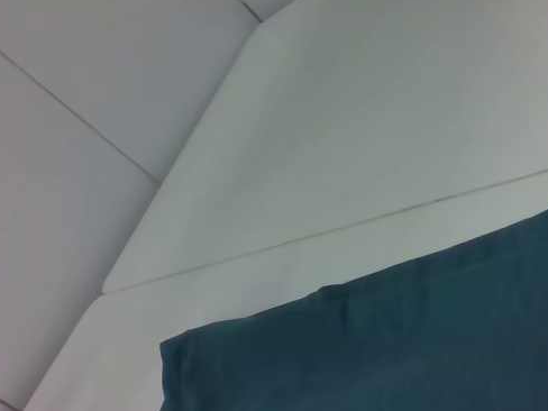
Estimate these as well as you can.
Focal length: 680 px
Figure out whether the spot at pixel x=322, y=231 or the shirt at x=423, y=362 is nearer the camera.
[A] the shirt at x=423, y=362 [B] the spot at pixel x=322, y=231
[A]
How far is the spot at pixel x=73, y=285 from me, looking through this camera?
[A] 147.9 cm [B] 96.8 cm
[B]
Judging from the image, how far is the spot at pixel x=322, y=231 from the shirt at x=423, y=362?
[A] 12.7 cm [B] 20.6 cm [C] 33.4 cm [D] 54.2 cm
[B]
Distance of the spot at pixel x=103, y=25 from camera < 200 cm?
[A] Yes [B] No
[A]
